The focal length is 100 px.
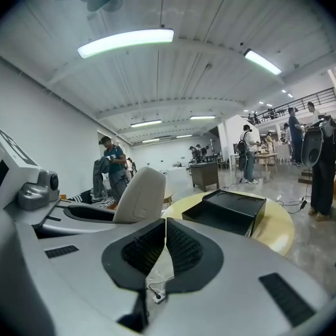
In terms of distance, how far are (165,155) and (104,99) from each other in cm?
374.0

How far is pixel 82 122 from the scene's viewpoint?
2.224 metres

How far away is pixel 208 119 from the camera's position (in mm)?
4797

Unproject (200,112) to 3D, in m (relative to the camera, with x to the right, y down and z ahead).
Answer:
(1.465, -2.502, 4.055)

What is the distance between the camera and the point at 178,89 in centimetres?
238.4

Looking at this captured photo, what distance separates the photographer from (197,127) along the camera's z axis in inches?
202.20

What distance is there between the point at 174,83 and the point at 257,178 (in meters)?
3.697

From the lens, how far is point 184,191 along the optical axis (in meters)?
3.160

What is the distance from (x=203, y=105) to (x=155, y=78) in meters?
2.274

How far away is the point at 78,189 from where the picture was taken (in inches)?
71.83

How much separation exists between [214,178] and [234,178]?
119.2 cm

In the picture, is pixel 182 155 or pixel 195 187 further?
pixel 182 155

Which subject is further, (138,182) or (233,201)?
(233,201)

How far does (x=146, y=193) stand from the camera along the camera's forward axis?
5.11 inches

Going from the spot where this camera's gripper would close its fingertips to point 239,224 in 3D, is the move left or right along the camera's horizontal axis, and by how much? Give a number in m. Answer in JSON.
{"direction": "right", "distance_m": 0.273}

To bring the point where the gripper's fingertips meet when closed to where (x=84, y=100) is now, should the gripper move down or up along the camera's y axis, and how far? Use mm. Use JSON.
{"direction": "up", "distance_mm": 1865}

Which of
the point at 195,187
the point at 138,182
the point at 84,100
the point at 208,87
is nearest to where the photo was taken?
the point at 138,182

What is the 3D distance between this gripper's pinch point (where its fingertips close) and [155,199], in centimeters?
3.4

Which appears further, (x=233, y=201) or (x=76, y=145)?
(x=76, y=145)

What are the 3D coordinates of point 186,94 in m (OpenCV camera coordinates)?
(0.569, -2.291, 2.697)

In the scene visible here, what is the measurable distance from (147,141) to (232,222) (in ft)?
17.142

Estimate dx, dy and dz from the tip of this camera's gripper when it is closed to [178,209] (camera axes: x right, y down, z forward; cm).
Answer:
(7.0, 19.1, 45.4)

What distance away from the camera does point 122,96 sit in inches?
87.90

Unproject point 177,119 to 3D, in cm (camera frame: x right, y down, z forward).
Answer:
(46.4, -236.2, 452.1)

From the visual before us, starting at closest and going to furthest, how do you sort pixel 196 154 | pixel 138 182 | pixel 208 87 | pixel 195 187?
pixel 138 182 → pixel 208 87 → pixel 195 187 → pixel 196 154

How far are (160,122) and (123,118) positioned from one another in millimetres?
1806

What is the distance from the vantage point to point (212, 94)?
2718mm
